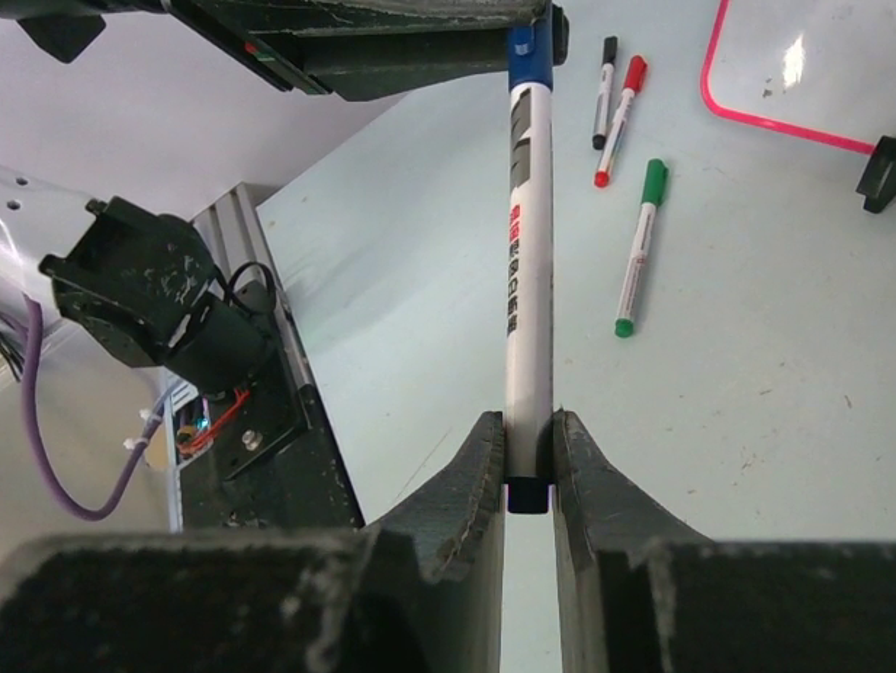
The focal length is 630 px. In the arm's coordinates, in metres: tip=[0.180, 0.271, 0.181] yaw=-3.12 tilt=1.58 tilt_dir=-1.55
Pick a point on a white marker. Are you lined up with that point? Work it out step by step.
White marker: pixel (529, 262)
Going straight down, the gripper lands at: (531, 422)
Gap right in the image ≈ 0.012 m
Gap up in the image ≈ 0.025 m
Image right, in the arm's axes = (cos(yaw), sin(yaw)) = (cos(-3.12), sin(-3.12)) = (-1.000, -0.022)
Image up, in the arm's axes = (-sin(yaw), cos(yaw)) = (0.022, -1.000)
Move = gap right * image right + gap up * image up = 0.012 * (-1.000, -0.022) + 0.025 * (0.022, -1.000) = (-0.011, -0.025) m
Target = tip + move = (0.180, 0.271) + (-0.011, -0.025) = (0.169, 0.246) m
Distance to move = sqrt((-0.011)^2 + (-0.025)^2) = 0.027 m
Lined up (within 0.02 m)? 0.027 >= 0.02, so no
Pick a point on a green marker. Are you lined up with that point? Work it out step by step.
Green marker: pixel (638, 247)
Going straight down, the gripper lands at: (531, 422)
Gap right in the image ≈ 0.008 m
Gap up in the image ≈ 0.213 m
Image right, in the arm's axes = (cos(yaw), sin(yaw)) = (cos(-3.12), sin(-3.12)) = (-1.000, -0.022)
Image up, in the arm's axes = (-sin(yaw), cos(yaw)) = (0.022, -1.000)
Move = gap right * image right + gap up * image up = 0.008 * (-1.000, -0.022) + 0.213 * (0.022, -1.000) = (-0.003, -0.213) m
Target = tip + move = (0.180, 0.271) + (-0.003, -0.213) = (0.177, 0.058) m
Distance to move = sqrt((-0.003)^2 + (-0.213)^2) = 0.213 m
Lined up (within 0.02 m)? 0.213 >= 0.02, so no
